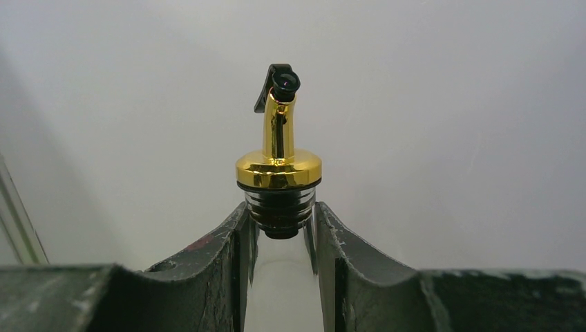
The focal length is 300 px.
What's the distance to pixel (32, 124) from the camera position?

445 mm

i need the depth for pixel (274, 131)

111 mm

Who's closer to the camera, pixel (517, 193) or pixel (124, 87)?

pixel (517, 193)

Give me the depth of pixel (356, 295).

63 mm

